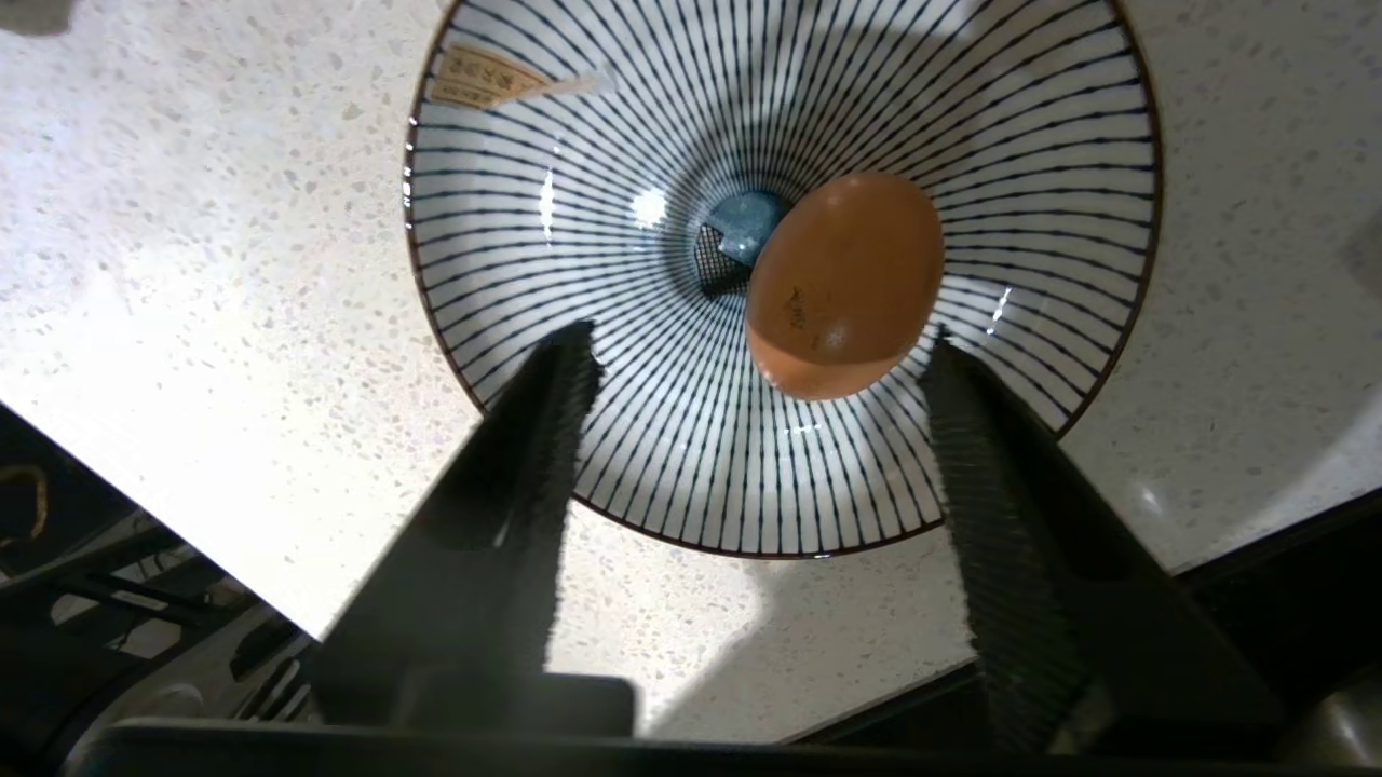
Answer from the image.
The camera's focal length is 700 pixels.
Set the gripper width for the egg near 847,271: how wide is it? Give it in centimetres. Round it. 4 centimetres
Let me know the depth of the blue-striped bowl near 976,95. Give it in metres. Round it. 0.17 metres
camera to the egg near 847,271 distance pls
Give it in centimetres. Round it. 15 centimetres
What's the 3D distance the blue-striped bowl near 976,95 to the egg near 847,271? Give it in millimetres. 59 millimetres
